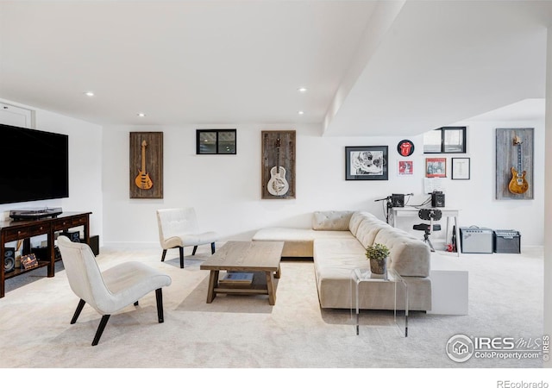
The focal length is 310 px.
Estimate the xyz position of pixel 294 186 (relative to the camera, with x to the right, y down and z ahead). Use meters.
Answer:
(0.34, -0.13, 5.74)

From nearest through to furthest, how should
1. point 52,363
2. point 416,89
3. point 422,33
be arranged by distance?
1. point 422,33
2. point 52,363
3. point 416,89

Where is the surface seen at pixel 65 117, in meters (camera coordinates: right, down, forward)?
(-3.39, -1.23, 5.05)

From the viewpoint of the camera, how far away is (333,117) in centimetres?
404

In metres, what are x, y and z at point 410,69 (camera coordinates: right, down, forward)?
(0.99, -0.91, 2.30)

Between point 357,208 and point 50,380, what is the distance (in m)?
5.11

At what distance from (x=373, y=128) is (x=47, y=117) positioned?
193 inches

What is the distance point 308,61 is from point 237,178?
3.30 meters

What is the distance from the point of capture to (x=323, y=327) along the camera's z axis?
264cm

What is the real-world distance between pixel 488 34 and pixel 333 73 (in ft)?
5.00

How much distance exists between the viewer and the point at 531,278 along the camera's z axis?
3973 mm

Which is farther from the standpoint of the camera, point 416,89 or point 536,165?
point 536,165

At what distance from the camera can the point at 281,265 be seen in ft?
15.4

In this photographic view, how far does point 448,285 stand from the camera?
2.87 meters

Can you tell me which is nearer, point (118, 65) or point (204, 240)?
point (118, 65)

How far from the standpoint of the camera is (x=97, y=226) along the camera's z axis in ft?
19.2

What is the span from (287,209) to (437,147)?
2.98 m

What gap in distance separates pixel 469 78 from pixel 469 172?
12.5 feet

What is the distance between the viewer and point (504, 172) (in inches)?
223

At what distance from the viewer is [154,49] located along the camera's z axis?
258 centimetres

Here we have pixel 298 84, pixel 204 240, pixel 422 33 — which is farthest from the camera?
pixel 204 240

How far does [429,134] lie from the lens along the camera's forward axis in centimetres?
581

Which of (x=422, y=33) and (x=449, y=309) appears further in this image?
(x=449, y=309)
